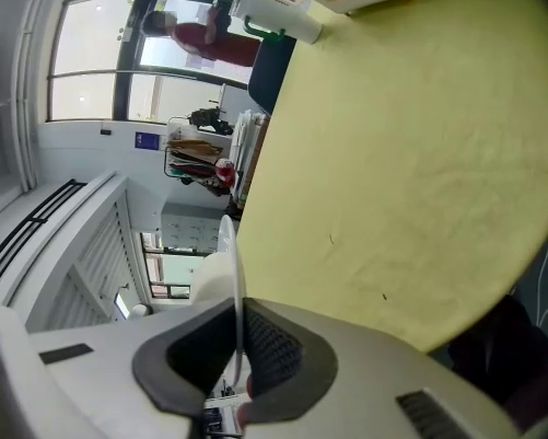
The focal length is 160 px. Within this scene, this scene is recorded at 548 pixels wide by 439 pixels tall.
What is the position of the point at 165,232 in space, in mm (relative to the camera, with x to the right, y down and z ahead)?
(-2185, 268, 2897)

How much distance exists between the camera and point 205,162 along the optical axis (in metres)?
2.401

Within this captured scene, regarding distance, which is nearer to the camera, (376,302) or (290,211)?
(376,302)

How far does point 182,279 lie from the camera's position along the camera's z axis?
15.465 ft

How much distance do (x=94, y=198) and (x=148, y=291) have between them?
4409 millimetres

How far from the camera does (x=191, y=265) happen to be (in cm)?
450.0

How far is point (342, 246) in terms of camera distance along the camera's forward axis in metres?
0.269

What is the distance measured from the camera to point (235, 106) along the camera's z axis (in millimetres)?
2300

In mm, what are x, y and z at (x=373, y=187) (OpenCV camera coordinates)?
(146, -45, 229)

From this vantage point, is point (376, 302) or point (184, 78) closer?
point (376, 302)

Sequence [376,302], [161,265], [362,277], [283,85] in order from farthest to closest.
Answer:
1. [161,265]
2. [283,85]
3. [362,277]
4. [376,302]

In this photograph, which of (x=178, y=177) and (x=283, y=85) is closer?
(x=283, y=85)

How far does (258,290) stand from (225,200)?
3.126 metres

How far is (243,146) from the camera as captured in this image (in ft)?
6.323

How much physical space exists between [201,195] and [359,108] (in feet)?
11.031

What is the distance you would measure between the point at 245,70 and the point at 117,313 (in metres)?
5.638

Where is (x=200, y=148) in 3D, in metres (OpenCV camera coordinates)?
(-1.082, -1.098, 2.233)

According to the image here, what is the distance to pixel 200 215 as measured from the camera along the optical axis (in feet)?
10.091

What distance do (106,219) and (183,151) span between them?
6.638ft

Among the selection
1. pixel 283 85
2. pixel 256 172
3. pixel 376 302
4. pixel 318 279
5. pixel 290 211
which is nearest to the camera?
pixel 376 302

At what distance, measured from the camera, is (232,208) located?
242.9 centimetres

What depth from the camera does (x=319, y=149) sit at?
1.096 feet

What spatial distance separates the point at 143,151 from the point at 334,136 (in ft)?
10.870
